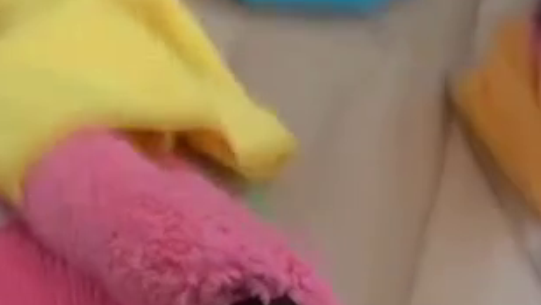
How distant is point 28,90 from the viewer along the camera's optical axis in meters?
0.19

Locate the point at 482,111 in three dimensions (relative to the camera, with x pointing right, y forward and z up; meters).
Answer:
(0.120, 0.343, 0.022)

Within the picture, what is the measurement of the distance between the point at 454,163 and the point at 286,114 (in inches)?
4.15

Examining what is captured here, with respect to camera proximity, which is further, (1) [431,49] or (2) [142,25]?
(1) [431,49]

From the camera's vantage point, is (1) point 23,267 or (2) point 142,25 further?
(2) point 142,25

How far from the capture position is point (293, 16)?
34.1 cm

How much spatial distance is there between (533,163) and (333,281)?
0.14 m

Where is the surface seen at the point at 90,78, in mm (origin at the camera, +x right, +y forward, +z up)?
(-64, 202, 26)

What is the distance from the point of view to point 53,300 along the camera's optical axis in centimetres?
17.6

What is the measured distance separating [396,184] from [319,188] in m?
0.05

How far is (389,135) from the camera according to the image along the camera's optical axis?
0.33 metres

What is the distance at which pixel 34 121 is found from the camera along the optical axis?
7.25 inches

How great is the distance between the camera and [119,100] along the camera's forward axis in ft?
0.66

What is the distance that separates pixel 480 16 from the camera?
16.38 inches

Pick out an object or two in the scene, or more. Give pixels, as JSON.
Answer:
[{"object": "pink towel", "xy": [207, 272]}]

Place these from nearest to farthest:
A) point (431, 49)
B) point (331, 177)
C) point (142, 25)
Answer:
point (142, 25) < point (331, 177) < point (431, 49)

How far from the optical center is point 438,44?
38.3 cm

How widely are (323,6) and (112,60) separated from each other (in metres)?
0.18
